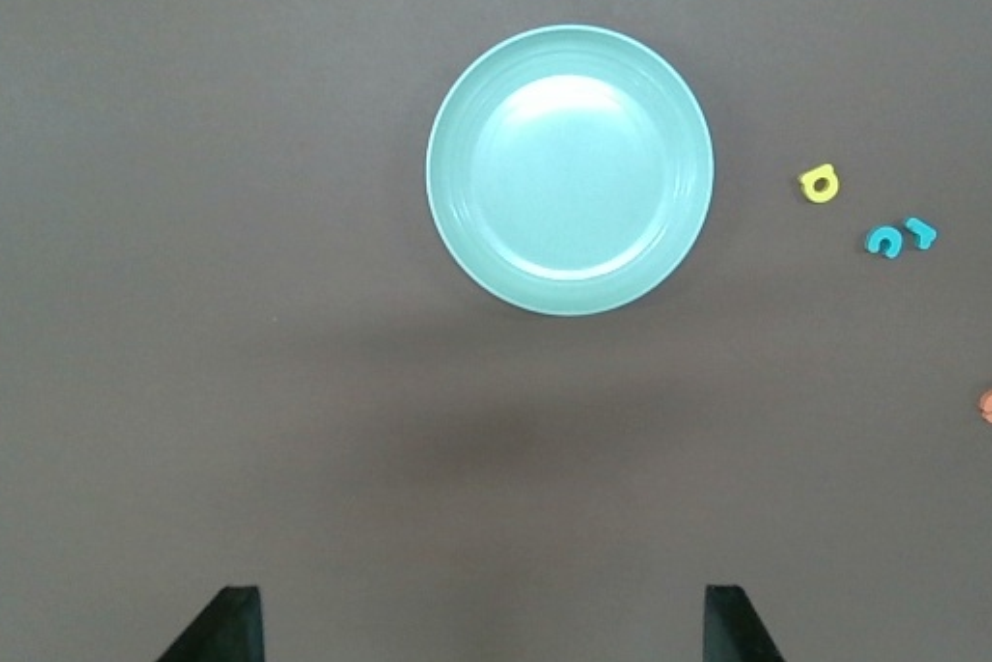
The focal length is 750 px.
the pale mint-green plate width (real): 197 millimetres
